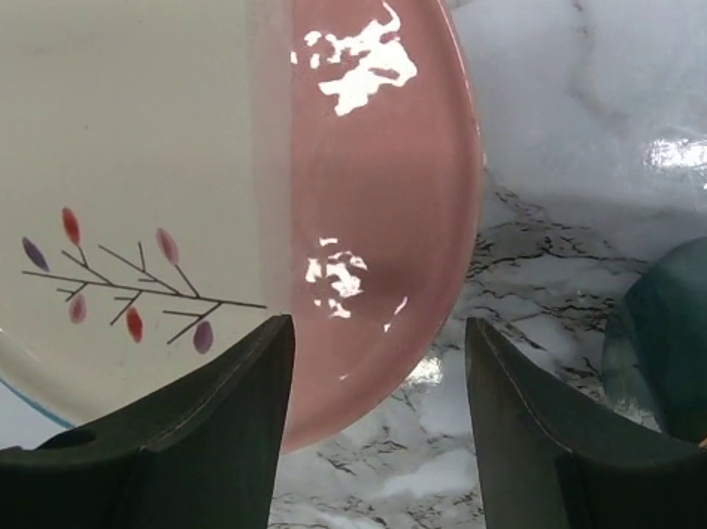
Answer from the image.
Comparing pixel x=378, y=502 and the cream-and-pink plate at x=146, y=145, the more distant object is pixel x=378, y=502.
The estimated distance from the cream-and-pink plate at x=146, y=145 to pixel x=540, y=511 is eighteen centimetres.
Given pixel x=500, y=441 and pixel x=91, y=108, the farther one from the lens is pixel x=91, y=108.
